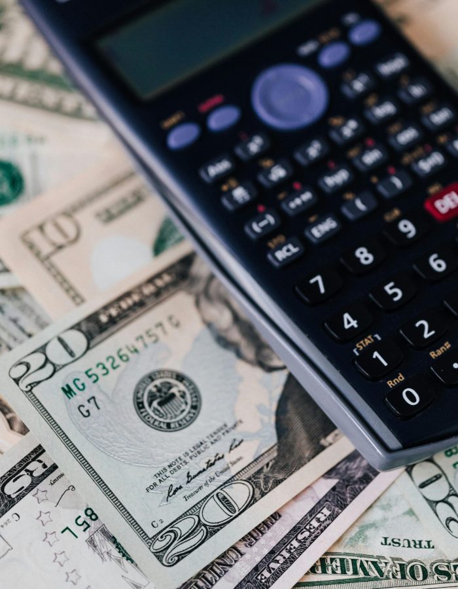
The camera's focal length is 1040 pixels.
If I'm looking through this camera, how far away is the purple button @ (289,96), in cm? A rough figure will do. 29 centimetres
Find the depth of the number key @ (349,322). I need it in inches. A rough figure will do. 10 inches
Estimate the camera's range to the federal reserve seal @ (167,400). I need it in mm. 276 millimetres
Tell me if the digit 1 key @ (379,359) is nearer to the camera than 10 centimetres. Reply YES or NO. NO
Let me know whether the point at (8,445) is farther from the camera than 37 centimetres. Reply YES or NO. NO
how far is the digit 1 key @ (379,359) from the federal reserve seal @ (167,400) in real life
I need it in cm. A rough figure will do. 6 centimetres
